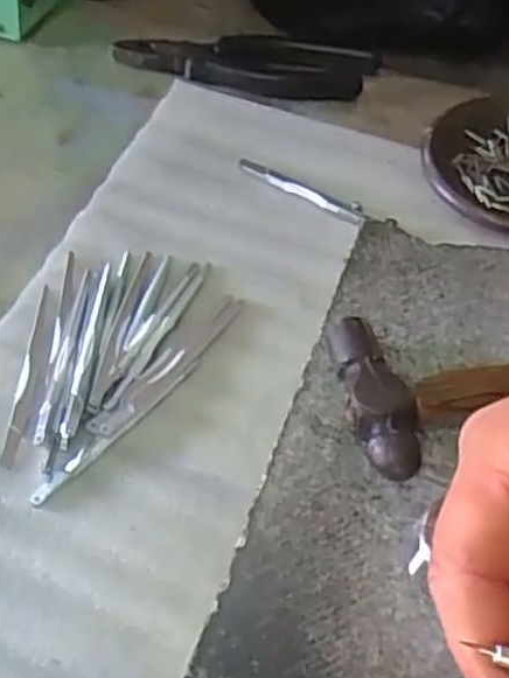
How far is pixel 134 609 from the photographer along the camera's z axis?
0.993 feet

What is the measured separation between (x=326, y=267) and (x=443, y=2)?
23.3cm

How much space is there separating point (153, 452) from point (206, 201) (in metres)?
0.163

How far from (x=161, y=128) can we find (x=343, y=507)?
0.280m

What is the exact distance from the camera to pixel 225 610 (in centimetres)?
25.3

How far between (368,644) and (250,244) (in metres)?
0.230

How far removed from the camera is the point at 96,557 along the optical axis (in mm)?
314

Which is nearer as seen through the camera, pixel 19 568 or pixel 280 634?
pixel 280 634

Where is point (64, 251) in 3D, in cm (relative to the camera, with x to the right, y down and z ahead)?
(-10.2, -4.7, 41.2)

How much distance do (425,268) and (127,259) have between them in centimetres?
15.6

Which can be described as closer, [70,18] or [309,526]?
[309,526]

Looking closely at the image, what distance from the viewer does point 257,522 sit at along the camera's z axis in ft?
0.890

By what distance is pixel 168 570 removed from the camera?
12.32 inches

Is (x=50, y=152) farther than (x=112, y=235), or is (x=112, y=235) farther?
(x=50, y=152)

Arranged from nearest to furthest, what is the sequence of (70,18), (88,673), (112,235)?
(88,673)
(112,235)
(70,18)

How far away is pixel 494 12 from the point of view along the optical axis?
1.752 feet

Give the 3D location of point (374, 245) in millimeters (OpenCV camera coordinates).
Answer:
(52, -41, 350)

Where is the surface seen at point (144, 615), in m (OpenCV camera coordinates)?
(-0.043, 0.109, 0.302)

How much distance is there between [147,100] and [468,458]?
35.7cm

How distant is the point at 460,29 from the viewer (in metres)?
0.536

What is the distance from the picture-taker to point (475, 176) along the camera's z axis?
45.3 centimetres

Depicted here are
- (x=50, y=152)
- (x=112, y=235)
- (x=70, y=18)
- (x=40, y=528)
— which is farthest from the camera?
(x=70, y=18)

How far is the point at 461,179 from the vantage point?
447 mm
